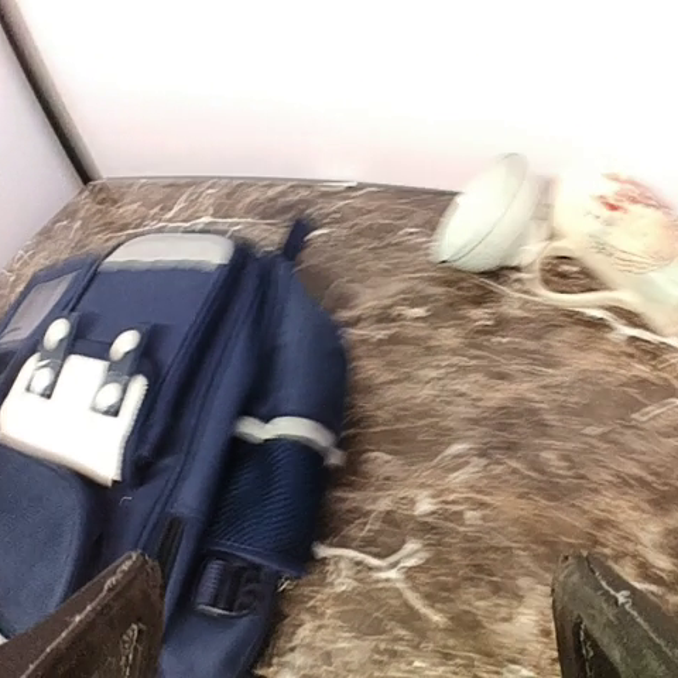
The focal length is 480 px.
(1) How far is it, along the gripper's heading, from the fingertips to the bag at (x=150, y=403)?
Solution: 14.7 cm.
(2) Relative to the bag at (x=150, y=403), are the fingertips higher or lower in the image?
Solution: Lower.
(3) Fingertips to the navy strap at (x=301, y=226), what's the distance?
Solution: 44.0 cm.
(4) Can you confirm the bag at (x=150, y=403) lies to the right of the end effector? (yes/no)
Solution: No.
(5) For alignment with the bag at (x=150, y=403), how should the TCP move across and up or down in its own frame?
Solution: Left by 11.4 cm, then down by 5.1 cm.
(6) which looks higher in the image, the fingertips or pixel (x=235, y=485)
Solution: Pixel (x=235, y=485).
